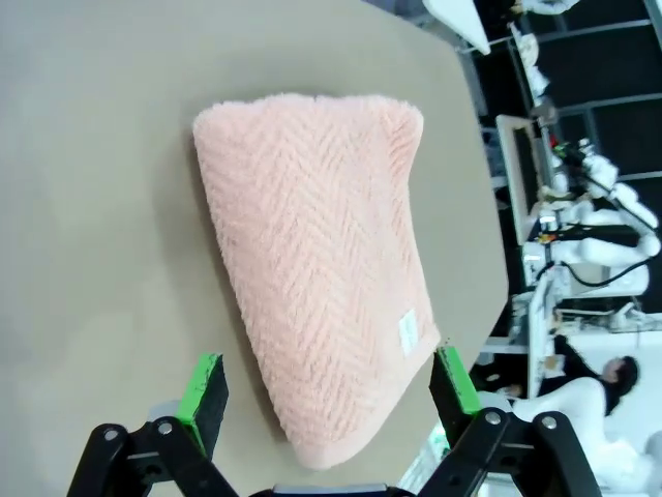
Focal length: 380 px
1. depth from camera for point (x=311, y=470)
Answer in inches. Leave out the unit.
11.6
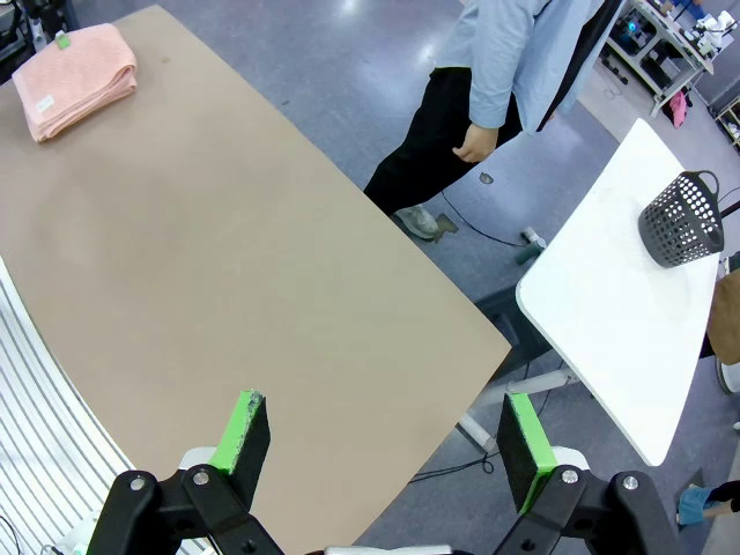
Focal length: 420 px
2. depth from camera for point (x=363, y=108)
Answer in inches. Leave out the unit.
79.4
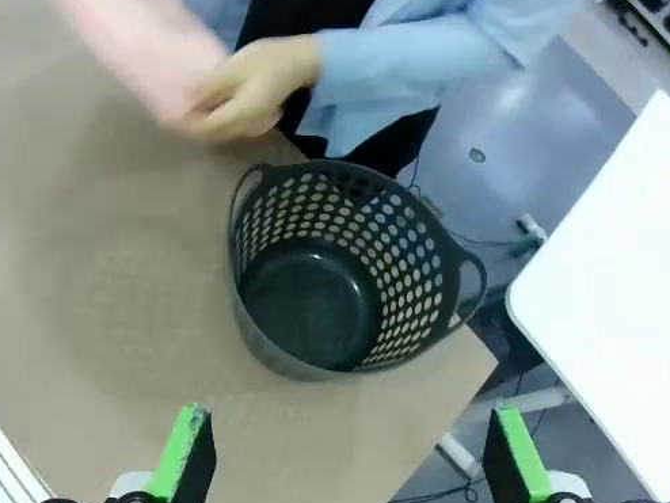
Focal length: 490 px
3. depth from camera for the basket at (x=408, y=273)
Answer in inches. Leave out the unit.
24.4
